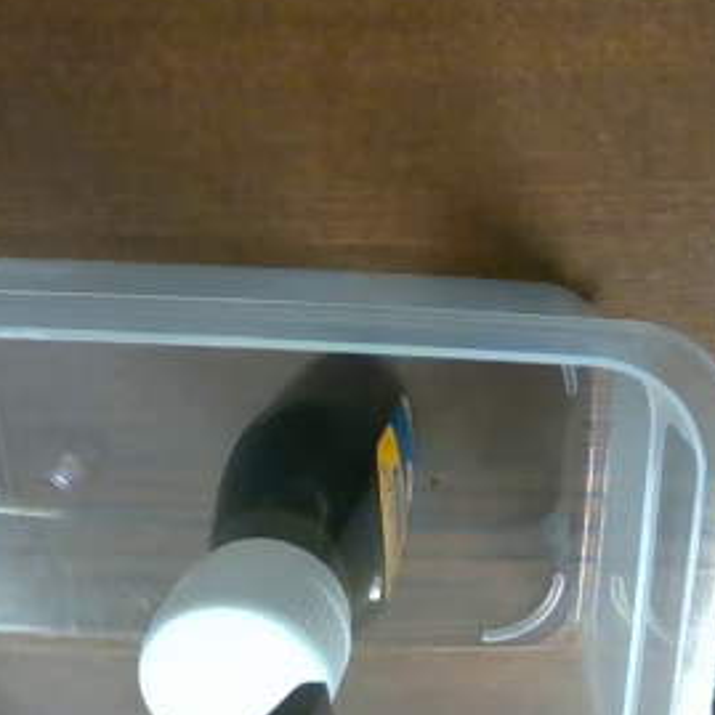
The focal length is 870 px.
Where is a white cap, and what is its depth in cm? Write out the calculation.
Location: (245, 639)
Opposite edges: (144, 696), (339, 583)
Size in pixels = √((339 - 144)² + (696 - 583)²) = 225 px
Physical size ≈ 3.5 cm
Distance from the camera = focal length × physical size / size in pixels = 870 × 3.5 / 225 = 13.5 cm
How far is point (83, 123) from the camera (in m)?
0.22
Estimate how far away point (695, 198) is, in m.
0.22
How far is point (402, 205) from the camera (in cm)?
22.1
